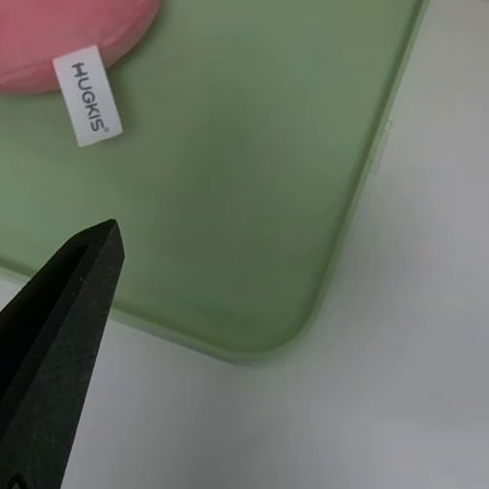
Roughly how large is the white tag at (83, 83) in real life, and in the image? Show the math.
Real size ~ 4.0 cm
Opposite edges: (74, 52), (101, 139)
Size in pixels = sqrt((101 - 74)**2 + (139 - 52)**2) = 91 px
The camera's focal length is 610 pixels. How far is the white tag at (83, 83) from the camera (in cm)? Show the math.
Depth = focal length * real size / size in pixels = 610 * 4.0 / 91 = 26.8 cm
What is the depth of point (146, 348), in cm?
29.1
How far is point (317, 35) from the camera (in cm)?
31.8
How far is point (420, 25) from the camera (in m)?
0.32
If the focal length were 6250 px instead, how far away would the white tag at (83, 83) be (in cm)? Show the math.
Depth = focal length * real size / size in pixels = 6250 * 4.0 / 91 = 274.7 cm
